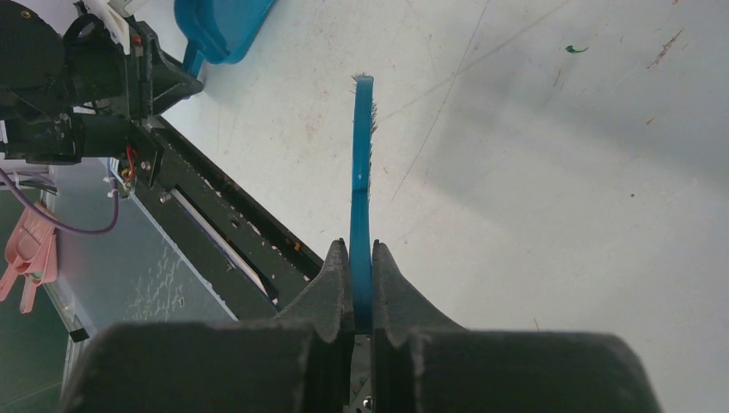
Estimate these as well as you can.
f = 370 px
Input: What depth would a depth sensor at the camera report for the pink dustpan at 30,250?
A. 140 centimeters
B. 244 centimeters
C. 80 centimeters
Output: C
